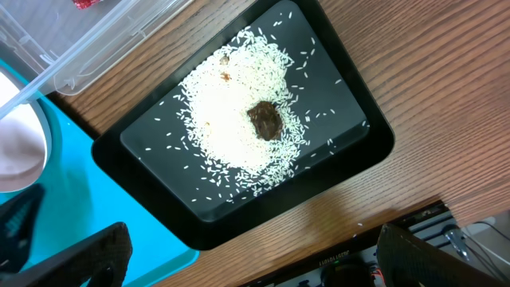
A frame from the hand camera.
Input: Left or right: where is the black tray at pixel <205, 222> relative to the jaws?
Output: left
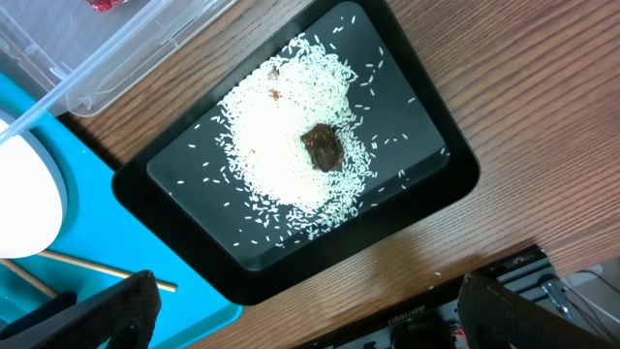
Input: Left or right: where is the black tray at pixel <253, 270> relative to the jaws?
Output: left
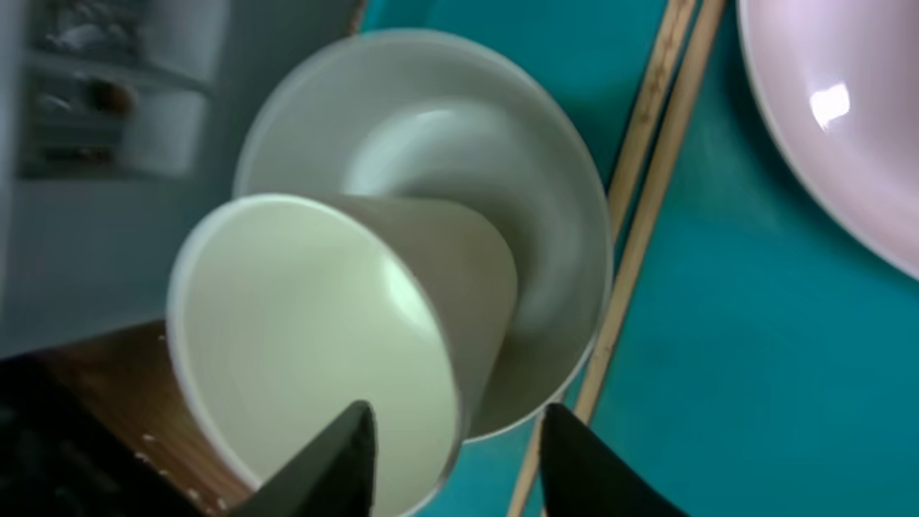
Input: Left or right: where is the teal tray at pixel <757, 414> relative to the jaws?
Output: right
